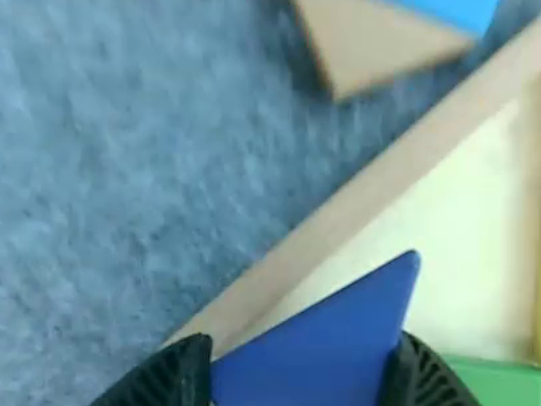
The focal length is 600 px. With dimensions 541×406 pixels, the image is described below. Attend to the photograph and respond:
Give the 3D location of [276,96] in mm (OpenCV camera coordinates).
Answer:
(1, -25, 141)

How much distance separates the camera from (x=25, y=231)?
0.14 metres

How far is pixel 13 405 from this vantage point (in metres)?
0.14

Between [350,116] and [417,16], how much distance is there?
0.03m

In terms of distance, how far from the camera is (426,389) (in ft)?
0.33

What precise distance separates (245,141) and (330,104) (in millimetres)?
22

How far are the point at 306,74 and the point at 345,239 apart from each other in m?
0.04

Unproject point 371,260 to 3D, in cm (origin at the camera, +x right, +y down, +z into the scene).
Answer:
(2.3, 1.3, 13.6)

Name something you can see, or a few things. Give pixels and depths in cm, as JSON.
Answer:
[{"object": "tan triangle", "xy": [367, 41], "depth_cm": 13.2}, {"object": "green square", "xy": [509, 405], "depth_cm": 12.4}, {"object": "square wooden tray", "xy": [399, 166], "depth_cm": 13.1}]

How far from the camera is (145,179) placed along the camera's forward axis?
0.462 ft

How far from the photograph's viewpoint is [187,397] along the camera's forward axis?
0.342 feet

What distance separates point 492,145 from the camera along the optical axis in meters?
0.14

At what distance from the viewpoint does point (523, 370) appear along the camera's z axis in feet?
0.41

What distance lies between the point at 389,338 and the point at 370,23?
0.07 metres

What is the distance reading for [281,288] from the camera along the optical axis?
12.9 cm

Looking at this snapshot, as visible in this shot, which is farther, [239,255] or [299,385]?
[239,255]

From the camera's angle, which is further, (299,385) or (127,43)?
(127,43)

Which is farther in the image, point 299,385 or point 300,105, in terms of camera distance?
point 300,105
